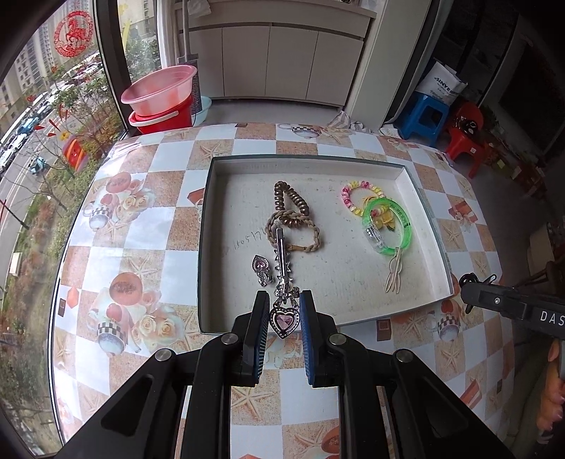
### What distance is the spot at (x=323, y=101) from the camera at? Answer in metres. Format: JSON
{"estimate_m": 1.321}

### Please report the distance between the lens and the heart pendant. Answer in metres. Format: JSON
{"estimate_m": 0.127}

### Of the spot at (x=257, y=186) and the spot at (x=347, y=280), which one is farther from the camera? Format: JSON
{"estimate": "spot at (x=257, y=186)"}

